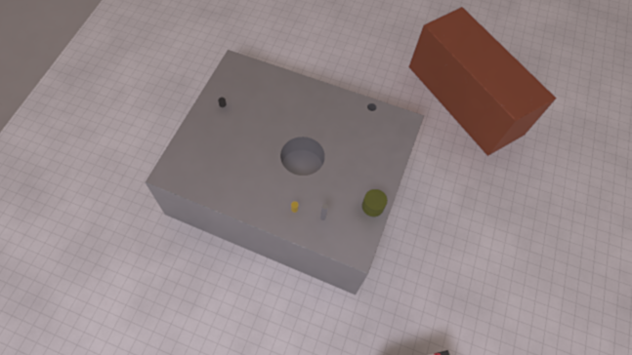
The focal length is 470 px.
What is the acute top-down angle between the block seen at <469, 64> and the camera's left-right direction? About 58 degrees.
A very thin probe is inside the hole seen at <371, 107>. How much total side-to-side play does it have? About 0.9 cm.
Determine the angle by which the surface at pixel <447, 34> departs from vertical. About 90 degrees.
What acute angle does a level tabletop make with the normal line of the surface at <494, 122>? About 0 degrees.
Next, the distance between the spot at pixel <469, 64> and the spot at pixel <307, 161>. About 18.5 cm.
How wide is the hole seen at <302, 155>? About 3.8 cm.
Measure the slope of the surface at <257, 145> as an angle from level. About 0 degrees.
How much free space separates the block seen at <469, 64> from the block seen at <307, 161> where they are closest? About 7.1 cm.
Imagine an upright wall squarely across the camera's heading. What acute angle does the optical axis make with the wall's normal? About 64 degrees.
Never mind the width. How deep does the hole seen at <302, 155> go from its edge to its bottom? About 2.4 cm.
